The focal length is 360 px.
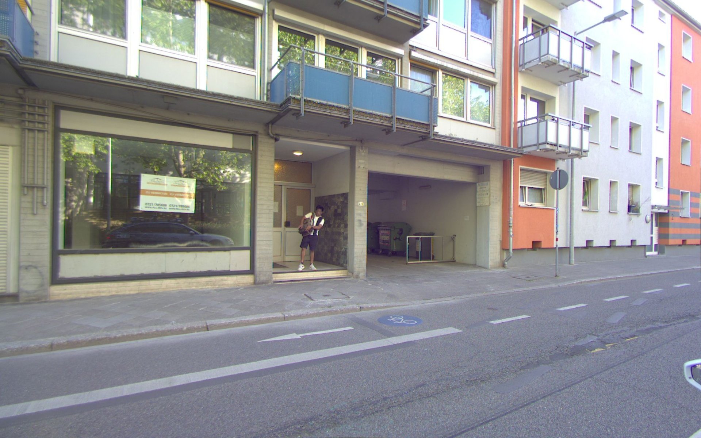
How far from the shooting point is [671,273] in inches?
469

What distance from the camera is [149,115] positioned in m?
7.21

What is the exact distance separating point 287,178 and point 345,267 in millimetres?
3391

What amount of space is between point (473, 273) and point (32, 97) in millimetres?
10654

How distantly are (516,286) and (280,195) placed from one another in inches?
277

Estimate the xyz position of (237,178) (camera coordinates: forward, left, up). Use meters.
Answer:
(9.03, 2.90, 1.05)

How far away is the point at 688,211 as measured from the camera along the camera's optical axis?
20426 mm

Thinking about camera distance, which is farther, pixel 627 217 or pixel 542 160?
pixel 627 217

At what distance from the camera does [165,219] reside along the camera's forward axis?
19704 mm

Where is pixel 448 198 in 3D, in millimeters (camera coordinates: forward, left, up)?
(13830, -3682, 853)

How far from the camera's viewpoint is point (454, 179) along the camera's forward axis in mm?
13545

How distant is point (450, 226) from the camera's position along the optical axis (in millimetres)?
13738

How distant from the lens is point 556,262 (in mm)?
13443

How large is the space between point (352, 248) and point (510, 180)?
21.6ft

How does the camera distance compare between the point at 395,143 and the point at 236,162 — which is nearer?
the point at 236,162

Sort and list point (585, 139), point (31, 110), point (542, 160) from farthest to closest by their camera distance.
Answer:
point (585, 139)
point (542, 160)
point (31, 110)

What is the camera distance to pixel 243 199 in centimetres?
867

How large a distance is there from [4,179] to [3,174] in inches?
3.2

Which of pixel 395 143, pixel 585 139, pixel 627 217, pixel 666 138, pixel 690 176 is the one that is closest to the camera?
pixel 395 143

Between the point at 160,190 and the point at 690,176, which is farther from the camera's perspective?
the point at 690,176

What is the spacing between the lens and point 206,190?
1459 centimetres

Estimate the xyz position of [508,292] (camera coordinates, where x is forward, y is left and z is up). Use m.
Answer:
(8.35, -3.60, -1.59)

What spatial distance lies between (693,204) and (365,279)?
22.6 m
